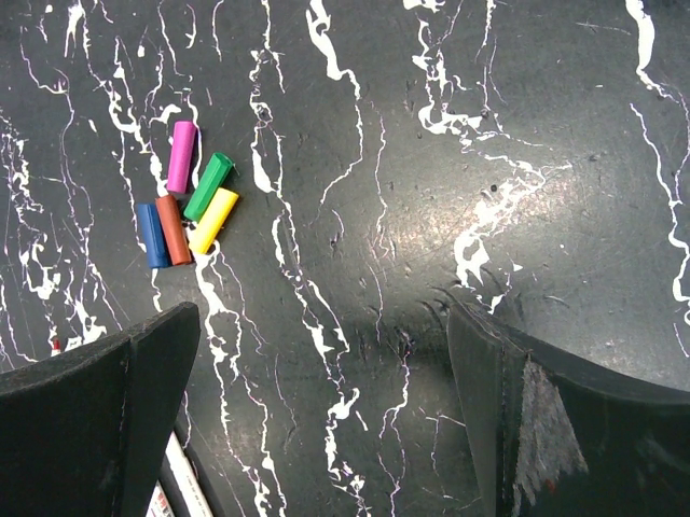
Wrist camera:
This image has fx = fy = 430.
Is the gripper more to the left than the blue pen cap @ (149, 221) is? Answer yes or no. No
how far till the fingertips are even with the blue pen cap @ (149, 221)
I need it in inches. 4.0 in
